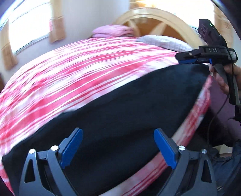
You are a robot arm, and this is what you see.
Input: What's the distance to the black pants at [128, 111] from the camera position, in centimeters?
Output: 16.3 centimeters
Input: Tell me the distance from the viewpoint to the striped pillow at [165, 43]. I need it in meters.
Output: 0.606 meters
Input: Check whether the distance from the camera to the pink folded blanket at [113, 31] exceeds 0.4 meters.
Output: Yep
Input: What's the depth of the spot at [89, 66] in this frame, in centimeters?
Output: 31.6 centimeters
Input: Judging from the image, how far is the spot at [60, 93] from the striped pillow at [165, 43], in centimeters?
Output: 86.3 centimeters
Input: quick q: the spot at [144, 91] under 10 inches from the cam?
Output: Yep
